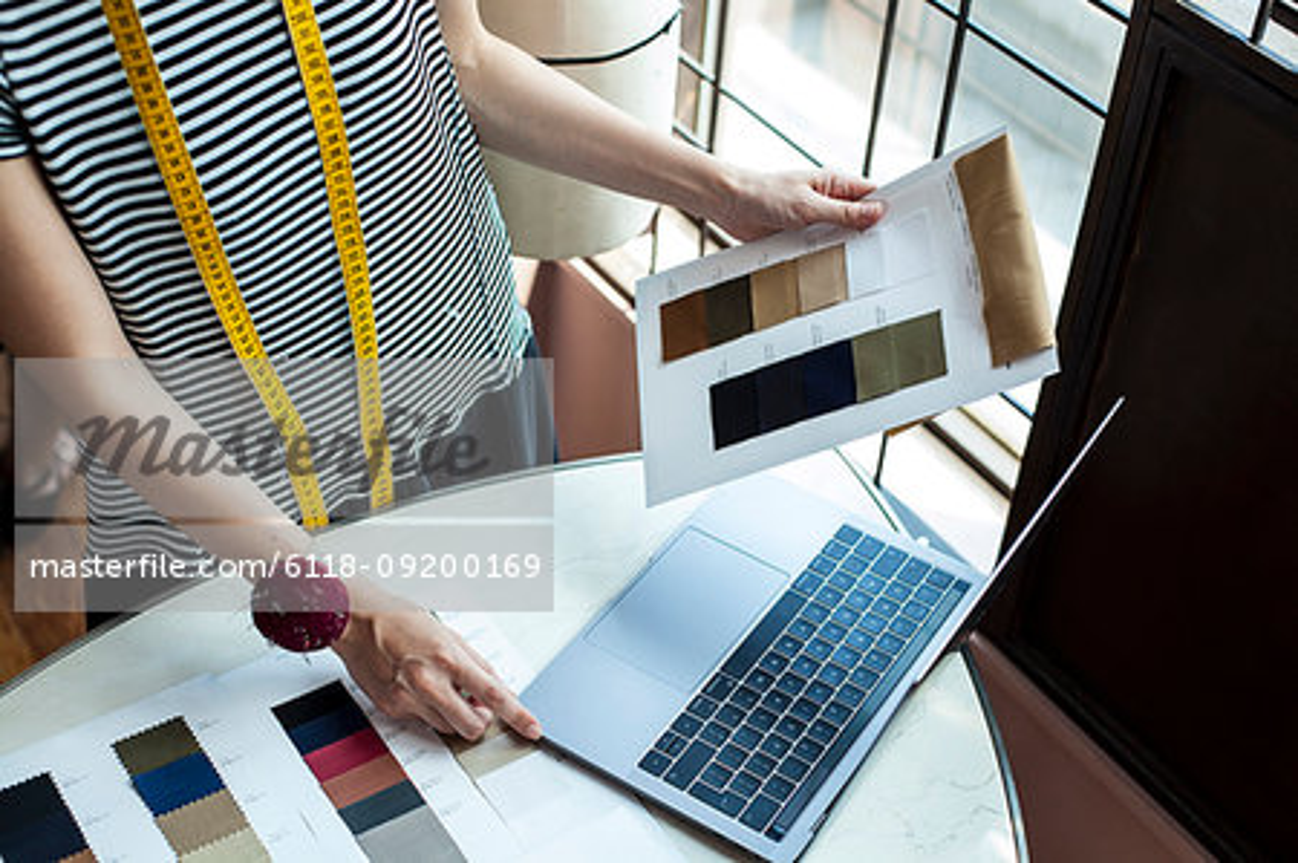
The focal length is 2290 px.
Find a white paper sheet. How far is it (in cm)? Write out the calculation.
Position in the image: (872, 301)
Edge pixels: (641, 428), (976, 261)
Span in pixels = √((976 − 641)² + (428 − 261)²) = 374 px
Physical span ≈ 27.4 cm
Distance = focal length × physical span / span in pixels = 2290 × 27.4 / 374 = 167.8 cm
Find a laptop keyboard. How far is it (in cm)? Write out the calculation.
Position in the image: (806, 682)
Edge pixels: (699, 798), (915, 558)
Span in pixels = √((915 − 699)² + (798 − 558)²) = 323 px
Physical span ≈ 23.5 cm
Distance = focal length × physical span / span in pixels = 2290 × 23.5 / 323 = 166.6 cm
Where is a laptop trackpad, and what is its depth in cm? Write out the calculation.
Position in the image: (687, 610)
Edge pixels: (612, 653), (760, 561)
Span in pixels = √((760 − 612)² + (653 − 561)²) = 174 px
Physical span ≈ 13.1 cm
Distance = focal length × physical span / span in pixels = 2290 × 13.1 / 174 = 172.4 cm
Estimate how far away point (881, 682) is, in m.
1.67
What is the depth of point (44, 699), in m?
1.66
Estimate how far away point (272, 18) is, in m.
1.60
